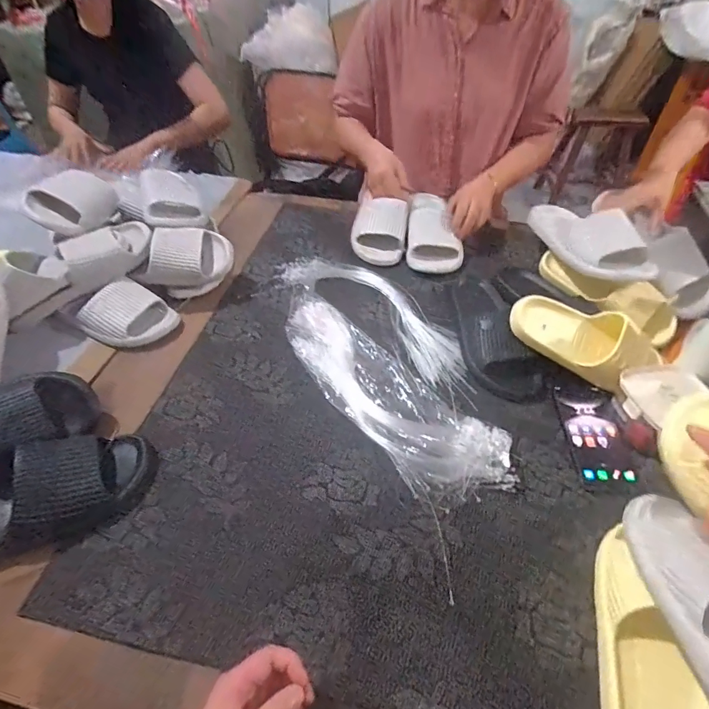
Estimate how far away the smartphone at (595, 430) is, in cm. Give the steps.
Opposite edges: (572, 381), (611, 491)
Actual size across the view ≈ 16.3 cm
Apparent size = √((611 − 572)² + (491 − 381)²) = 117 px
Focal length ≈ 420 px
Distance = focal length × actual size / apparent size = 420 × 16.3 / 117 = 58.5 cm
